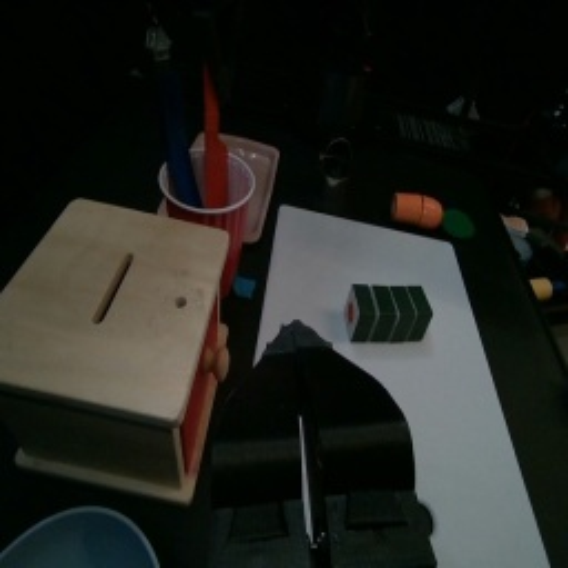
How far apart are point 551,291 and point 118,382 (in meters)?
0.899

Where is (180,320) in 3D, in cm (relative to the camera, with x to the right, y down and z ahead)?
(-8.1, 1.8, 26.6)

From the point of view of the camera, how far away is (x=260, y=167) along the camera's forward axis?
634mm

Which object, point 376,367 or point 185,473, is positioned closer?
point 185,473

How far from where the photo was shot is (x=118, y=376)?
23.4 centimetres

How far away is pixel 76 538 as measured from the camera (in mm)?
247

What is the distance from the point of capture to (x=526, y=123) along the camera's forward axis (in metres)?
0.832

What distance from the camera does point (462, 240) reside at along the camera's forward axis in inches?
22.92

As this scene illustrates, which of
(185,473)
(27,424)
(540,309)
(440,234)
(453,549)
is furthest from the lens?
(440,234)

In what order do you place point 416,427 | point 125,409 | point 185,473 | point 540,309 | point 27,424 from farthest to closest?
point 540,309, point 416,427, point 27,424, point 125,409, point 185,473

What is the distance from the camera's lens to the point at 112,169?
1.892 ft

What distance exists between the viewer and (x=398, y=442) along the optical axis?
0.231ft

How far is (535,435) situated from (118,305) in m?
0.449

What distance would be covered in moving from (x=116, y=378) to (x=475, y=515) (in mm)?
335

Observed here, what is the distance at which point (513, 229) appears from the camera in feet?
3.011

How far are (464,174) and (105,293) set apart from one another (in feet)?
2.340

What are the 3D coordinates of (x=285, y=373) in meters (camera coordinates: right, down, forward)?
(0.000, 0.020, 0.108)

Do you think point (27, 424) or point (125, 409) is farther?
point (27, 424)

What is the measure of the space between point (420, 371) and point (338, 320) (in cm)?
10.9

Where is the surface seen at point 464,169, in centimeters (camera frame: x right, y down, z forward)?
(39.2, -19.7, 73.9)

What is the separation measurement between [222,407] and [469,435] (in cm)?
37.5

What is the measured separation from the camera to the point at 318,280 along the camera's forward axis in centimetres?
48.2
